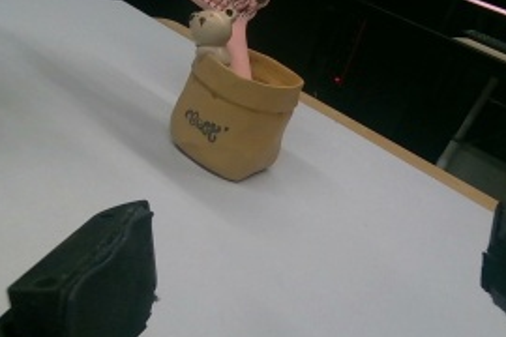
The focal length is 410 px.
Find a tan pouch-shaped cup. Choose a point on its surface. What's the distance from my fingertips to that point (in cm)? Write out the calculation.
Where the fingertips would meet: pixel (316, 218), depth ≈ 11.2 cm
Tan pouch-shaped cup: pixel (233, 111), depth ≈ 26.9 cm
Forward = object depth − fingertip depth = 26.9 − 11.2 = 15.7 cm
Right of the fingertips ≈ -4.2 cm
Down from the fingertips ≈ -6.1 cm
Straight-line distance = √(forward² + right² + down²) = √(15.7² + (-4.2)² + (-6.1)²) = 17.4 cm
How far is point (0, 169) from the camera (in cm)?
23.0
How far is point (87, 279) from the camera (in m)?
0.07
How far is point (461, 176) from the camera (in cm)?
168.6
